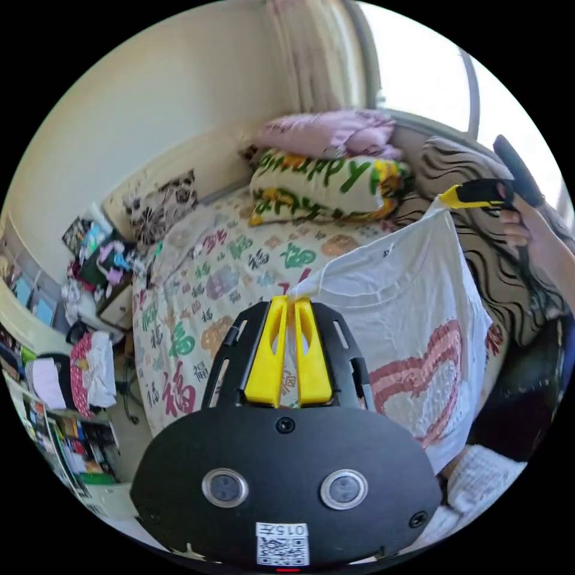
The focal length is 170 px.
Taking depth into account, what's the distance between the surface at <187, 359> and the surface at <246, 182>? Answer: roughly 1575mm
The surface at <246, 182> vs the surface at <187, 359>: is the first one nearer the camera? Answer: no
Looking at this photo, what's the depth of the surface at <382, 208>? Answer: roughly 807mm
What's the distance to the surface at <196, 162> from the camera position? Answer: roughly 1047mm
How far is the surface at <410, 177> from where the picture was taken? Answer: roughly 706mm
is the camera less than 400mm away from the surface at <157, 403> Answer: no
